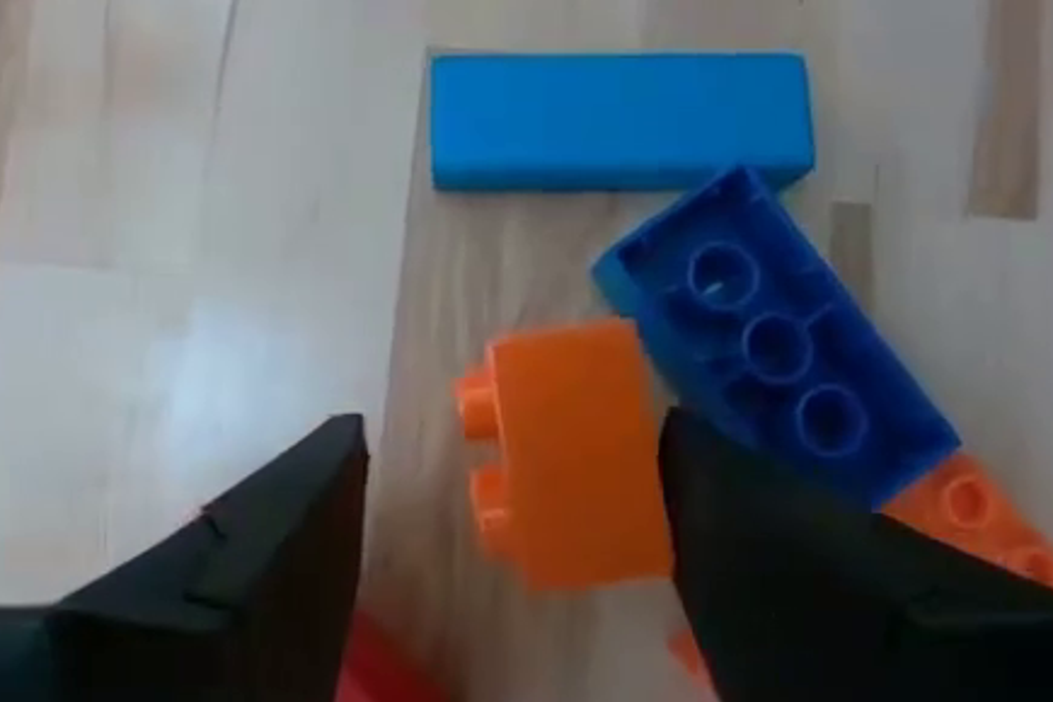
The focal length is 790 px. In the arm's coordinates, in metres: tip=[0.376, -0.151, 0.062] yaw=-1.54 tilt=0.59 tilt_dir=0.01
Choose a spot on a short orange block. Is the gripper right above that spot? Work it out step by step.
Short orange block: pixel (567, 453)
Spot straight below the gripper: (505, 453)
Offset right in the image ≈ 0.006 m
Offset up in the image ≈ -0.001 m
Image right, in the arm's axes = (cos(yaw), sin(yaw)) = (cos(-1.54), sin(-1.54)) = (0.031, -1.000)
Image up, in the arm's axes = (-sin(yaw), cos(yaw)) = (1.000, 0.031)
Move = offset right × image right + offset up × image up = 0.006 × (0.031, -1.000) + (-0.001) × (1.000, 0.031) = (-0.001, -0.006) m
Target = tip + move = (0.376, -0.151) + (-0.001, -0.006) = (0.375, -0.157) m
Distance to move = √((-0.001)² + (-0.006)²) = 0.006 m
Lined up (within 0.02 m)? 0.006 < 0.02, so yes
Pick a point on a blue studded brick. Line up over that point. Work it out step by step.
Blue studded brick: pixel (778, 347)
Spot straight below the gripper: (505, 453)
Offset right in the image ≈ 0.053 m
Offset up in the image ≈ 0.020 m
Image right, in the arm's axes = (cos(yaw), sin(yaw)) = (cos(-1.54), sin(-1.54)) = (0.031, -1.000)
Image up, in the arm's axes = (-sin(yaw), cos(yaw)) = (1.000, 0.031)
Move = offset right × image right + offset up × image up = 0.053 × (0.031, -1.000) + 0.020 × (1.000, 0.031) = (0.022, -0.052) m
Target = tip + move = (0.376, -0.151) + (0.022, -0.052) = (0.398, -0.203) m
Distance to move = √(0.022² + (-0.052)²) = 0.056 m
Lined up before the move (within 0.02 m)? 0.056 ≥ 0.02, so no
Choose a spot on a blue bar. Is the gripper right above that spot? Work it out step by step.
Blue bar: pixel (620, 117)
Spot straight below the gripper: (505, 453)
Offset right in the image ≈ 0.026 m
Offset up in the image ≈ 0.066 m
Image right, in the arm's axes = (cos(yaw), sin(yaw)) = (cos(-1.54), sin(-1.54)) = (0.031, -1.000)
Image up, in the arm's axes = (-sin(yaw), cos(yaw)) = (1.000, 0.031)
Move = offset right × image right + offset up × image up = 0.026 × (0.031, -1.000) + 0.066 × (1.000, 0.031) = (0.067, -0.024) m
Target = tip + move = (0.376, -0.151) + (0.067, -0.024) = (0.443, -0.175) m
Distance to move = √(0.067² + (-0.024)²) = 0.071 m
Lined up (within 0.02 m)? 0.071 ≥ 0.02, so no
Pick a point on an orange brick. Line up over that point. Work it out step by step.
Orange brick: pixel (971, 516)
Spot straight below the gripper: (505, 453)
Offset right in the image ≈ 0.085 m
Offset up in the image ≈ -0.010 m
Image right, in the arm's axes = (cos(yaw), sin(yaw)) = (cos(-1.54), sin(-1.54)) = (0.031, -1.000)
Image up, in the arm's axes = (-sin(yaw), cos(yaw)) = (1.000, 0.031)
Move = offset right × image right + offset up × image up = 0.085 × (0.031, -1.000) + (-0.010) × (1.000, 0.031) = (-0.007, -0.085) m
Target = tip + move = (0.376, -0.151) + (-0.007, -0.085) = (0.369, -0.236) m
Distance to move = √((-0.007)² + (-0.085)²) = 0.085 m
Lined up before the move (within 0.02 m)? 0.085 ≥ 0.02, so no
